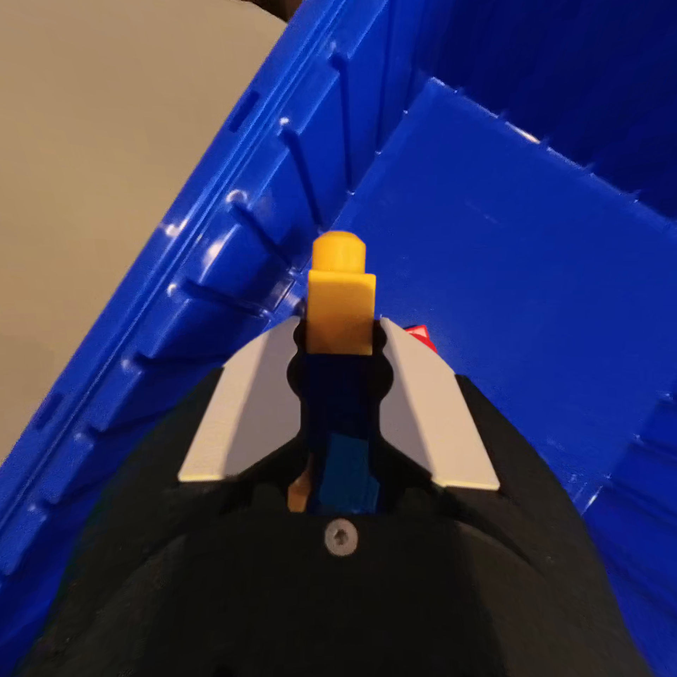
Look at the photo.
Depth-wise, of the spot at pixel 394,65 and the spot at pixel 601,333, the nearer is the spot at pixel 394,65.
Between the spot at pixel 568,382 and the spot at pixel 349,54, the more distant from the lens is the spot at pixel 568,382.
Of the spot at pixel 479,308 and the spot at pixel 290,32, the more distant from the viewpoint is the spot at pixel 479,308.
The Euclidean distance from the spot at pixel 290,32 to the spot at pixel 349,54 measures 2 cm.
As the crow flies, the spot at pixel 394,65 to the spot at pixel 479,308 is 14 cm.
As the crow flies, the spot at pixel 601,333 to the spot at pixel 37,37 is 44 cm.
The spot at pixel 37,37 sits 20 cm from the camera.
